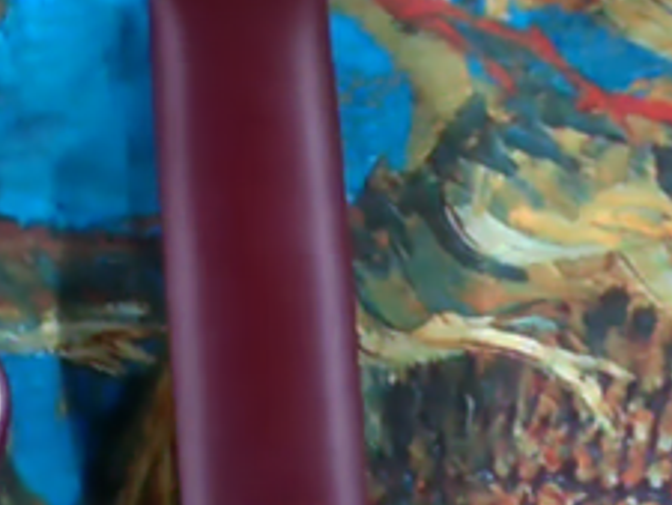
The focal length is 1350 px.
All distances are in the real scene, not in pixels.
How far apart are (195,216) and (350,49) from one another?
0.07 meters

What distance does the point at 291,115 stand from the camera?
34.2 centimetres

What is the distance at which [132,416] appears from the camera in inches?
14.42

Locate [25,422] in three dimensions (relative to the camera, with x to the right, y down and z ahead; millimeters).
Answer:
(-85, 47, 365)

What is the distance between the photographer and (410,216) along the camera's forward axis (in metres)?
0.38

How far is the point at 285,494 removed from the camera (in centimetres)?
33.6

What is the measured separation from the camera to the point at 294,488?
0.34 meters

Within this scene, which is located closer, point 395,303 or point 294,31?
point 294,31

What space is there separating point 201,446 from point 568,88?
142 millimetres

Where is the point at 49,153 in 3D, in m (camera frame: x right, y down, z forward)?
(-0.079, -0.027, 0.368)

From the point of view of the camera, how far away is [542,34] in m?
0.38

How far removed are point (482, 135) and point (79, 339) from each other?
4.90 inches

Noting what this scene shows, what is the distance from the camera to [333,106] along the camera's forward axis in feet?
1.14

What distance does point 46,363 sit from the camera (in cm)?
36.6

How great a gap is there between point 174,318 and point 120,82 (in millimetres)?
73

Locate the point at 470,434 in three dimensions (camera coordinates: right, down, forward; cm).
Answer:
(3.6, 5.0, 37.4)

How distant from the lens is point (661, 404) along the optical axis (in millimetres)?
378

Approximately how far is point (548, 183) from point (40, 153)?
140 mm

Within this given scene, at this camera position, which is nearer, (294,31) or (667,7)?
(294,31)
